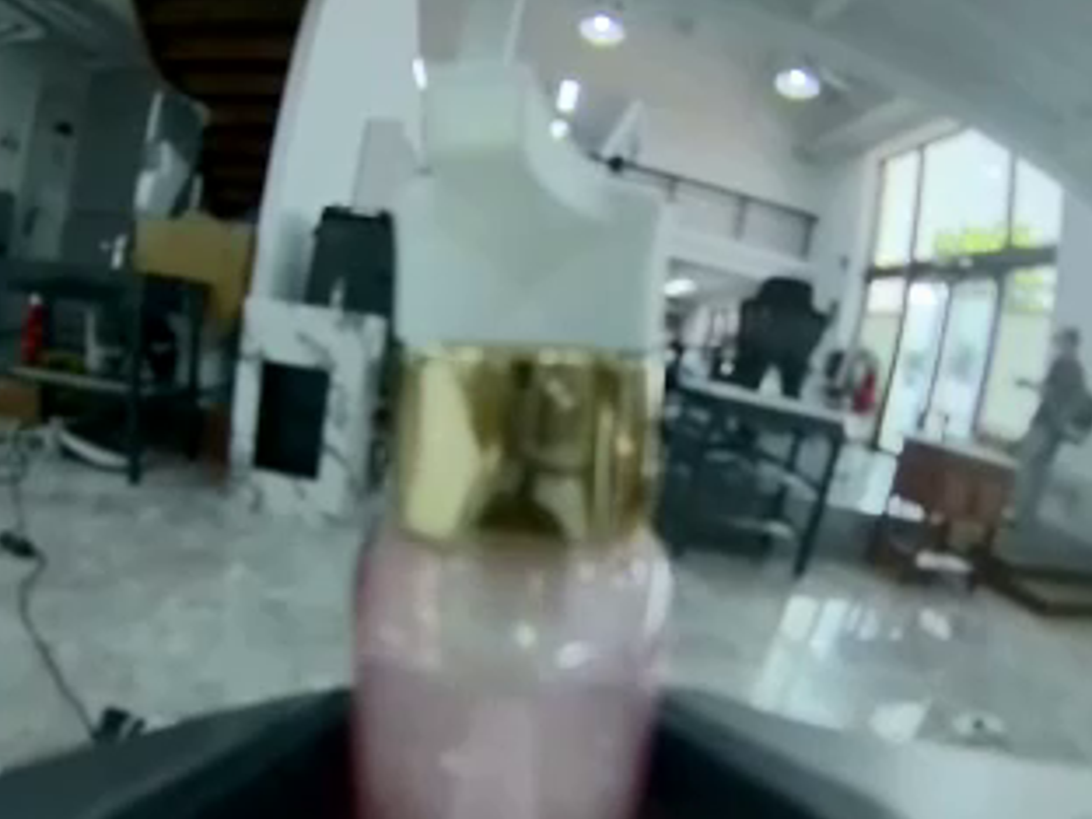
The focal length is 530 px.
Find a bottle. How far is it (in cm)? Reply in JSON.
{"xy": [509, 621], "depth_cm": 6.5}
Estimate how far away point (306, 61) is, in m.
2.229
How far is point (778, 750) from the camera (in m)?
0.064
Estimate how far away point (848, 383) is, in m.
6.159
